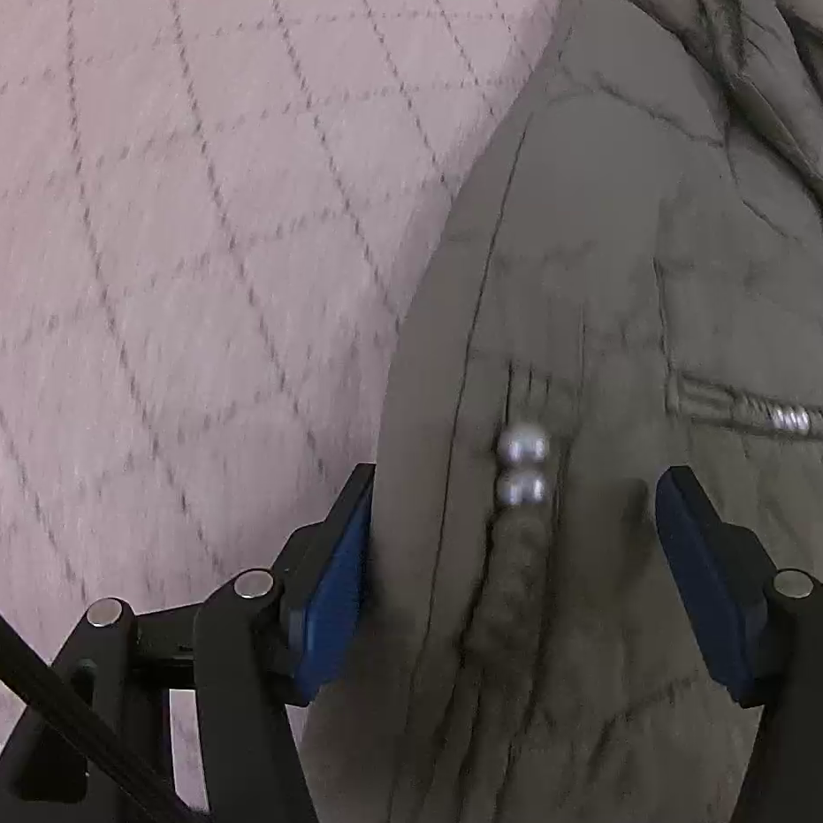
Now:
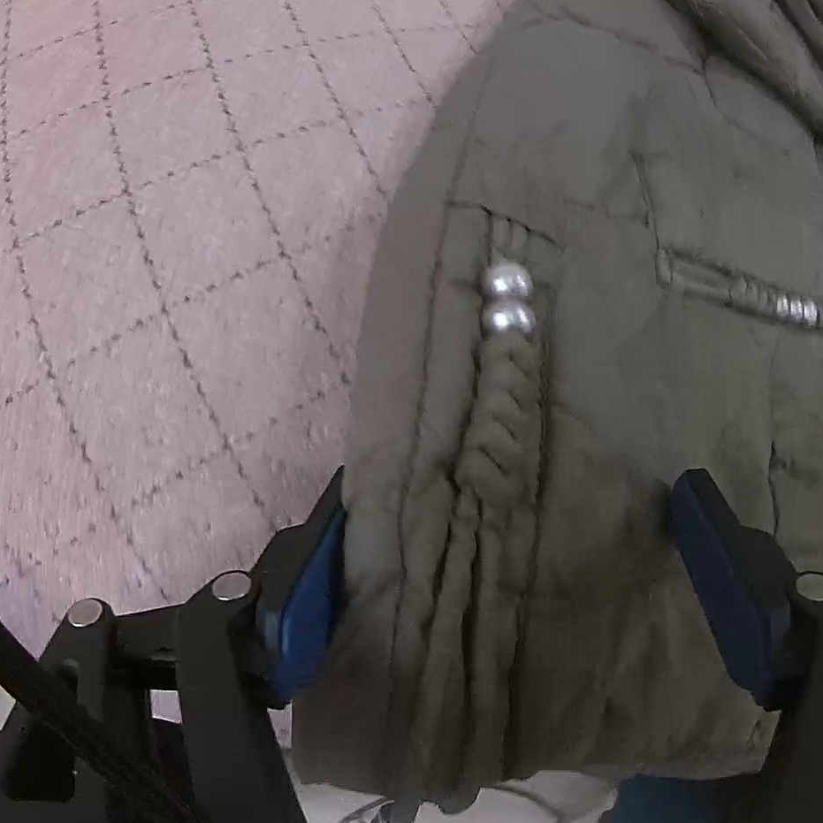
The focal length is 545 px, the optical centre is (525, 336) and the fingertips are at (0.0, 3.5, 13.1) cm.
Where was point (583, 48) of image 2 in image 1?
[616, 132]
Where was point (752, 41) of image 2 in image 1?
[782, 120]
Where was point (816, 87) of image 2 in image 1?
out of view
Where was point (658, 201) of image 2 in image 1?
[675, 322]
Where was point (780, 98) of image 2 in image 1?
[796, 175]
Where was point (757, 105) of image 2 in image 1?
[774, 185]
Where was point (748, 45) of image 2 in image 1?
[776, 125]
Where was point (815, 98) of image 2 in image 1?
out of view
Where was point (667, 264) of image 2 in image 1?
[677, 390]
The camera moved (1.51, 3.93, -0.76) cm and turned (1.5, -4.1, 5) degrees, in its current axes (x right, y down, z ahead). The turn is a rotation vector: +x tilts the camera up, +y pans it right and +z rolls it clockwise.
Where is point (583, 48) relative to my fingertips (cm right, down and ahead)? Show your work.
In image 1: (616, 132)
Lens distortion: too large to triangulate
Estimated depth ≈ 18.2 cm
Right of the camera ≈ 2.2 cm
Down from the camera ≈ -10.7 cm
Offset = (right, down, depth) - fingertips = (2.2, -10.7, 18.2) - (0.0, 3.5, 13.1) = (2.2, -14.2, 5.1) cm
If I closed now, would that point be between the fingertips? no
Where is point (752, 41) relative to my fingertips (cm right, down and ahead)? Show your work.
In image 1: (782, 120)
Lens distortion: too large to triangulate
Estimated depth ≈ 22.8 cm
Right of the camera ≈ 11.4 cm
Down from the camera ≈ -14.9 cm
Offset = (right, down, depth) - fingertips = (11.4, -14.9, 22.8) - (0.0, 3.5, 13.1) = (11.4, -18.4, 9.7) cm
If I closed now, would that point be between the fingertips? no
